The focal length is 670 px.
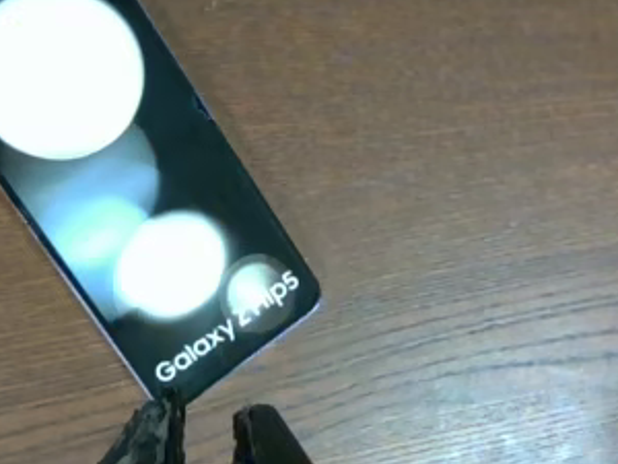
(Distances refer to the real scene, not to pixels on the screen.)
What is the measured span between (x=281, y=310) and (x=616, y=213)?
15.1cm

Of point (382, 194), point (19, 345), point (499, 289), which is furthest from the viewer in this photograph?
point (499, 289)

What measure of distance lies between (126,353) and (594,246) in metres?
0.194

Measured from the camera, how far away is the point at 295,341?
0.249 metres

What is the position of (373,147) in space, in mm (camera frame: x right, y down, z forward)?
(23, -32, 254)

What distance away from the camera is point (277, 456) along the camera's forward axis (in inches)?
3.04

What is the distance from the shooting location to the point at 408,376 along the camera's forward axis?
26.6cm

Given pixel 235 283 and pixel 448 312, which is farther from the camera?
pixel 448 312

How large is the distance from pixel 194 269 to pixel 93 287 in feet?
0.113

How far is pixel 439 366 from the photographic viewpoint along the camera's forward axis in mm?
270

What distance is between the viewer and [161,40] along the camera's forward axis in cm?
21.7

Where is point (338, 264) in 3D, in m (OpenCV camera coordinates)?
(0.010, 0.012, 0.253)

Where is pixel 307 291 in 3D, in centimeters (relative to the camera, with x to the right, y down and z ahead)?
(-0.1, 2.1, 24.2)

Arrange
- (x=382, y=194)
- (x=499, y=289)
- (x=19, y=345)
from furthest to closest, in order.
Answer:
(x=499, y=289), (x=382, y=194), (x=19, y=345)

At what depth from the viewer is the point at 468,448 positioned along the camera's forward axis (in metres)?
0.278

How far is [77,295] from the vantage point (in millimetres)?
220

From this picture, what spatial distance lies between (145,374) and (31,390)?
38 millimetres

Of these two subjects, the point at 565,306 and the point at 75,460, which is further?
the point at 565,306

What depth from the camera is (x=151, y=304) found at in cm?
22.2

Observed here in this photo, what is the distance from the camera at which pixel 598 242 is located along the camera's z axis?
0.957 ft

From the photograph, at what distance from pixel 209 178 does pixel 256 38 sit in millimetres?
54

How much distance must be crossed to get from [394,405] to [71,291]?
0.129m

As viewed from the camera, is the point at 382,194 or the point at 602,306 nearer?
the point at 382,194
